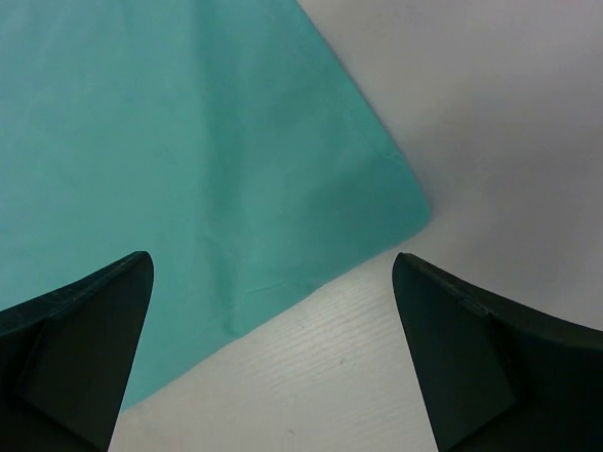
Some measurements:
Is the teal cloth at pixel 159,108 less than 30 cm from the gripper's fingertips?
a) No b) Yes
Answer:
b
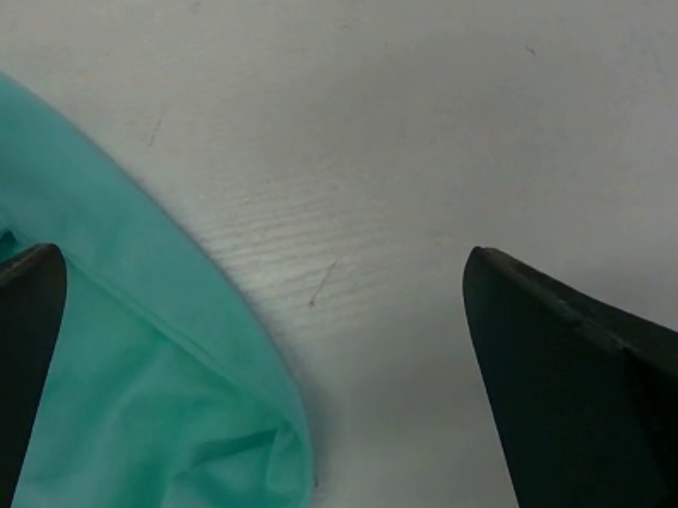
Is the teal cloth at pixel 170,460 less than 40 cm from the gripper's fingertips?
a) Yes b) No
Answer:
a
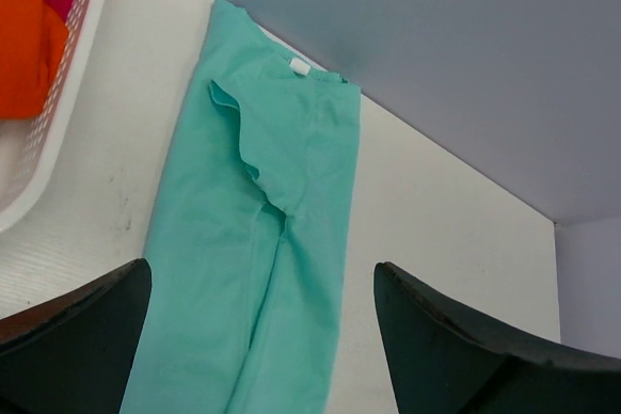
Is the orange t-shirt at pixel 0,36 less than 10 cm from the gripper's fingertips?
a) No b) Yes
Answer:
a
